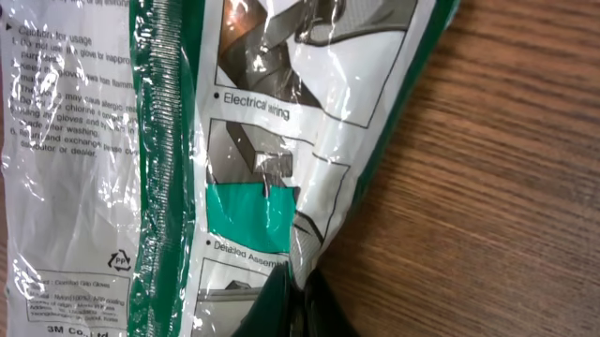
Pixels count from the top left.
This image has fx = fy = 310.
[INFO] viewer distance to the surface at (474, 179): 0.078 meters.
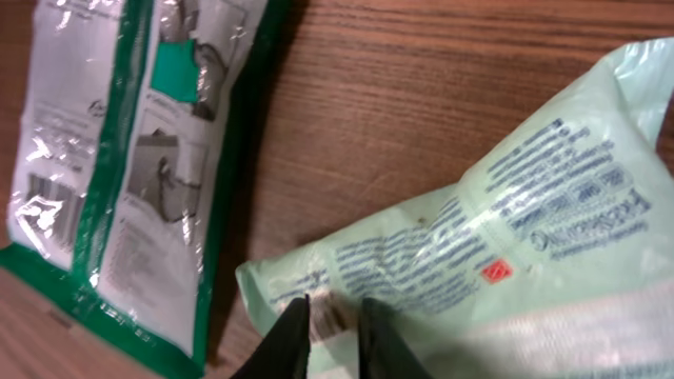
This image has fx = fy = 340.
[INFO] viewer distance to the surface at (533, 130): 0.073 meters.
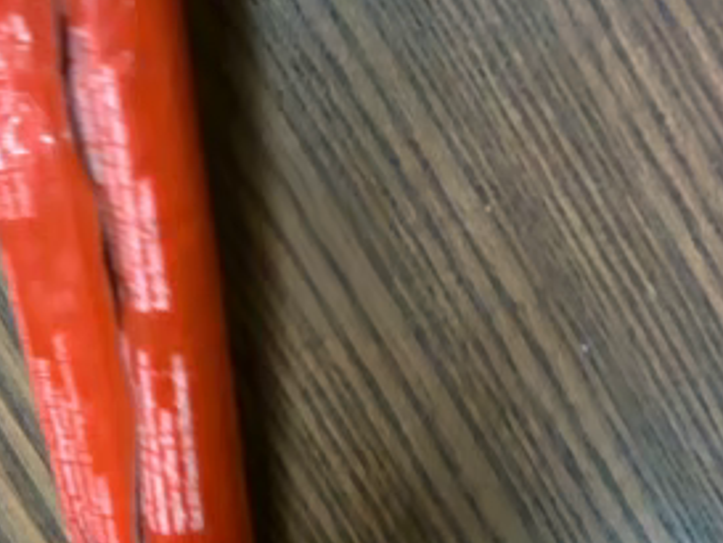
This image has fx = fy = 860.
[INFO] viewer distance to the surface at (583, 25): 0.086 meters.
